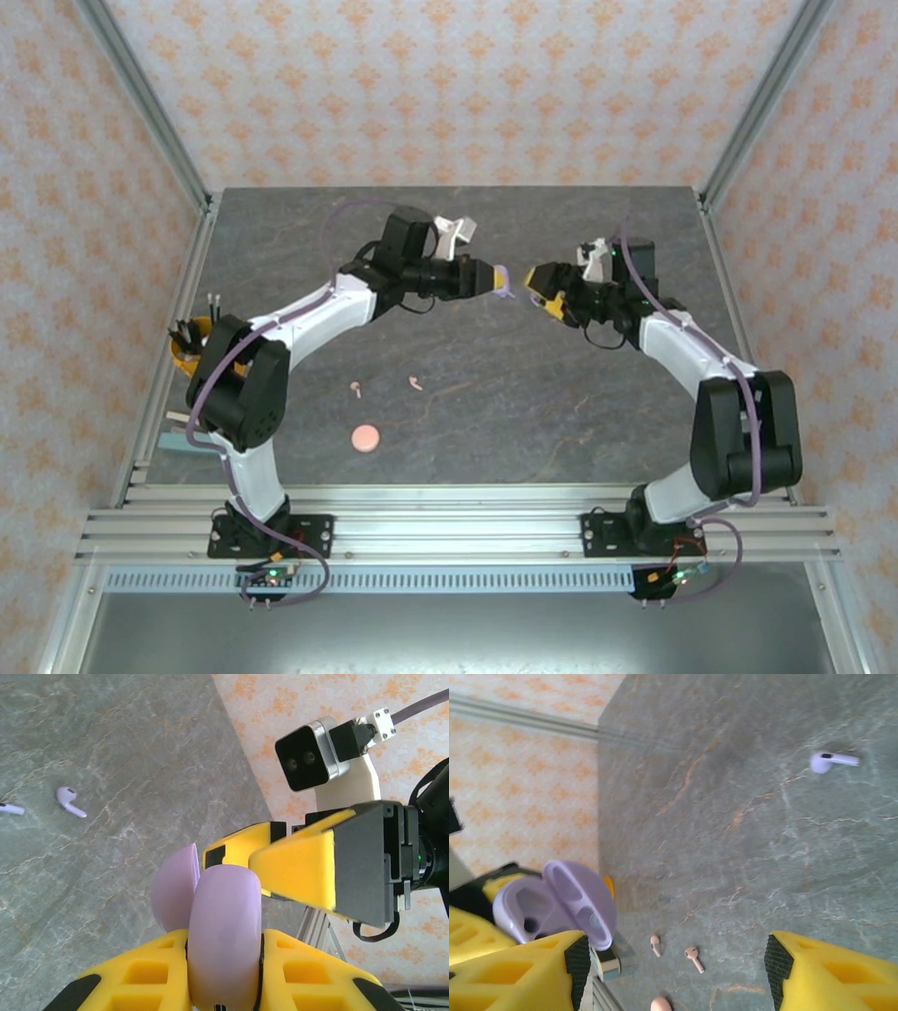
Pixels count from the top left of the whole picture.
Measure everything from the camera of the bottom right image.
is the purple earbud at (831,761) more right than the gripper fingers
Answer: Yes.
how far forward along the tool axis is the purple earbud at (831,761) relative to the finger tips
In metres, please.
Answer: 0.128 m.
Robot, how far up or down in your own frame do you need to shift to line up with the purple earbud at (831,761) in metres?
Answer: 0.039 m up.
